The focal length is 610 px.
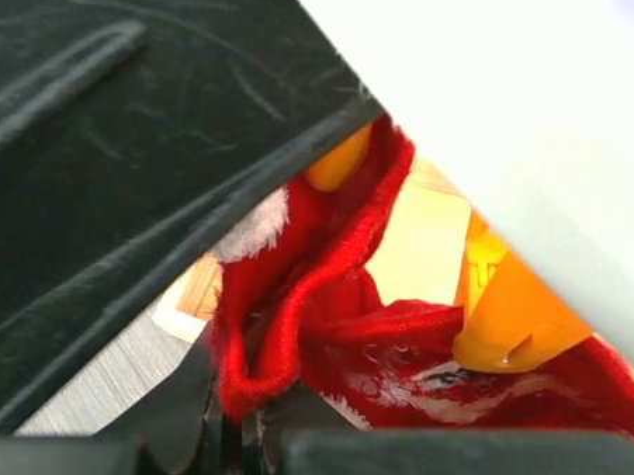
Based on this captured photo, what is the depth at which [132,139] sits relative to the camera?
0.202 feet

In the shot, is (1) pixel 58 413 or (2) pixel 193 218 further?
(1) pixel 58 413

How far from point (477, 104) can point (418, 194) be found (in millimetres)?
539

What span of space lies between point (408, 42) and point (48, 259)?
1.74 inches

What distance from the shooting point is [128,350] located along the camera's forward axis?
579 millimetres

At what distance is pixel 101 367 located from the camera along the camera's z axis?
577 mm

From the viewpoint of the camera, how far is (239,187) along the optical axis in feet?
0.22

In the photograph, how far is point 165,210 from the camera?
0.07 meters

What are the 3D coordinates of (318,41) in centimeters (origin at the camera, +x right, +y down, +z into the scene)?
(0.0, -2.1, 6.6)

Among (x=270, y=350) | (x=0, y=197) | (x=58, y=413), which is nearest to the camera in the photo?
(x=0, y=197)

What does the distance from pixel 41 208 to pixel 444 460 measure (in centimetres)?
4.7

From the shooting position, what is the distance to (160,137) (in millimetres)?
63

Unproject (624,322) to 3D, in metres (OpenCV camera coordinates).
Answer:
(0.032, 0.009, 0.067)

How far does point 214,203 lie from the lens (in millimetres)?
68

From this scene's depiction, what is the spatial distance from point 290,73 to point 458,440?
4.4cm

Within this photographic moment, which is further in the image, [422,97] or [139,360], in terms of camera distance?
[139,360]

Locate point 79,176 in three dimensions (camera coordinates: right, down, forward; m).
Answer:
(-0.025, -0.006, 0.061)

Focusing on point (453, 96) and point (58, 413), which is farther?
point (58, 413)

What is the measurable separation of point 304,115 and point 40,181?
29 millimetres

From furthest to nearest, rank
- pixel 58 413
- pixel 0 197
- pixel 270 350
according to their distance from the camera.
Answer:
1. pixel 58 413
2. pixel 270 350
3. pixel 0 197

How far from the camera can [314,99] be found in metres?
0.07

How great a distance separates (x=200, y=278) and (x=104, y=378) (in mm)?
137

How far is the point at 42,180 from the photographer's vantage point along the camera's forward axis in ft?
0.19
